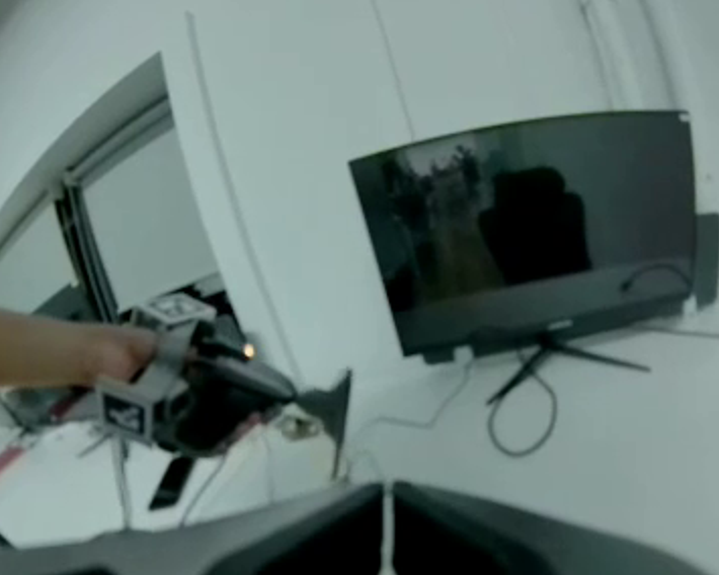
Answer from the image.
Let me know the depth of the surface at (229, 225).
Answer: 30.5 inches.
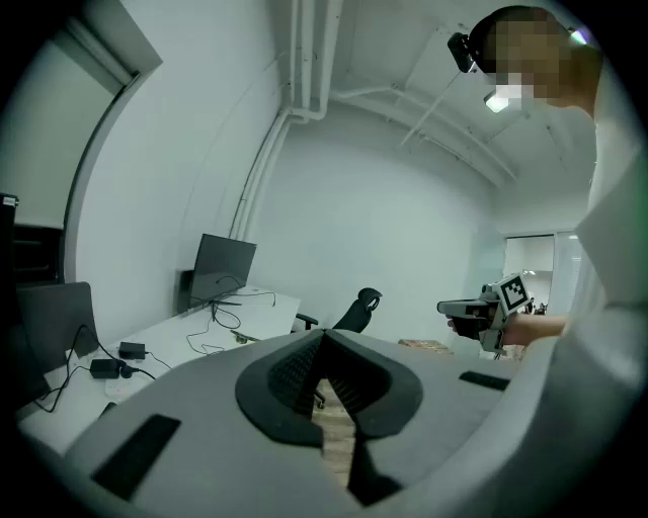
Let me know the depth of the surface at (424, 144).
Answer: 71.8 inches.
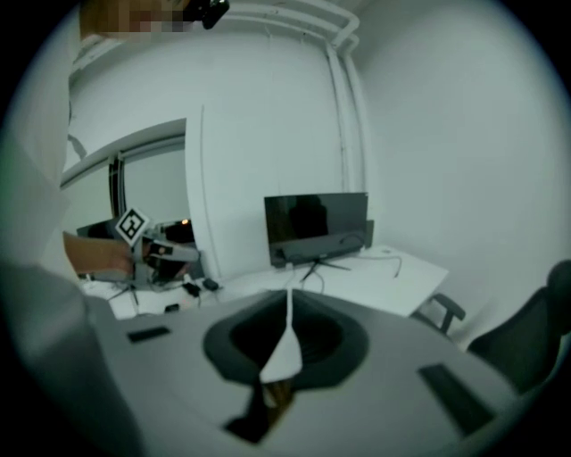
Let me know the depth of the surface at (293, 202).
Answer: 25.2 inches.
